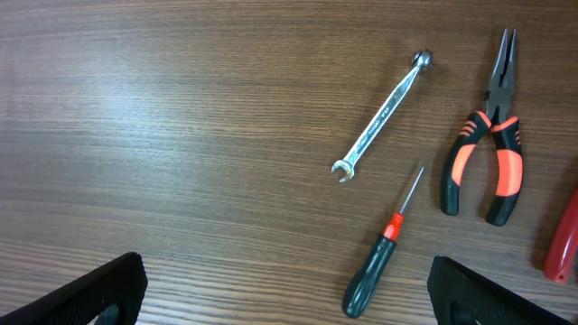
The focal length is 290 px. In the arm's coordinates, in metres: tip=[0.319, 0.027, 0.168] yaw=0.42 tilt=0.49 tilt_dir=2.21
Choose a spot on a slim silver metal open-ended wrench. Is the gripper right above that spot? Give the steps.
Slim silver metal open-ended wrench: pixel (422, 59)
Where the gripper would land: (309, 208)
Offset right in the picture ≈ 0.092 m
Offset up in the picture ≈ 0.124 m
Picture right, in the arm's axes = (cos(yaw), sin(yaw)) = (cos(0.42), sin(0.42)) = (0.913, 0.408)
Picture up, in the arm's axes = (-sin(yaw), cos(yaw)) = (-0.408, 0.913)
Move = offset right · picture right + offset up · picture up = 0.092 · (0.913, 0.408) + 0.124 · (-0.408, 0.913) = (0.033, 0.151) m
New position = tip + move = (0.319, 0.027) + (0.033, 0.151) = (0.352, 0.178) m
Distance to move = √(0.033² + 0.151²) = 0.155 m
Lined up (within 0.02 m)? 0.155 ≥ 0.02, so no
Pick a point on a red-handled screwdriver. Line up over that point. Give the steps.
Red-handled screwdriver: pixel (359, 292)
Where the gripper would land: (309, 208)
Offset right in the picture ≈ 0.043 m
Offset up in the picture ≈ -0.067 m
Picture right, in the arm's axes = (cos(yaw), sin(yaw)) = (cos(0.42), sin(0.42)) = (0.913, 0.408)
Picture up, in the arm's axes = (-sin(yaw), cos(yaw)) = (-0.408, 0.913)
Move = offset right · picture right + offset up · picture up = 0.043 · (0.913, 0.408) + (-0.067) · (-0.408, 0.913) = (0.067, -0.044) m
New position = tip + move = (0.319, 0.027) + (0.067, -0.044) = (0.386, -0.017) m
Distance to move = √(0.067² + (-0.044)²) = 0.080 m
Already lined up (within 0.02 m)? 0.080 ≥ 0.02, so no
